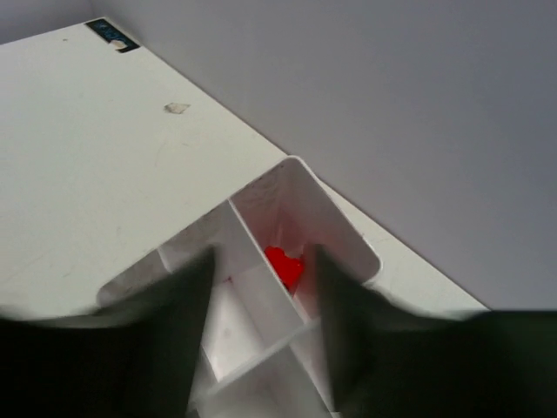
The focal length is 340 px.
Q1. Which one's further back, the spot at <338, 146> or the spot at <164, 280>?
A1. spot at <338, 146>

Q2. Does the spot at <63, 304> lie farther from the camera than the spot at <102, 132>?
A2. no

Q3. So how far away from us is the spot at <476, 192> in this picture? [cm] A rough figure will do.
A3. 27

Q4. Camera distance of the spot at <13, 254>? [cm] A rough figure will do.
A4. 30

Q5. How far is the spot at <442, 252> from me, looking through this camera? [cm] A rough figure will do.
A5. 32

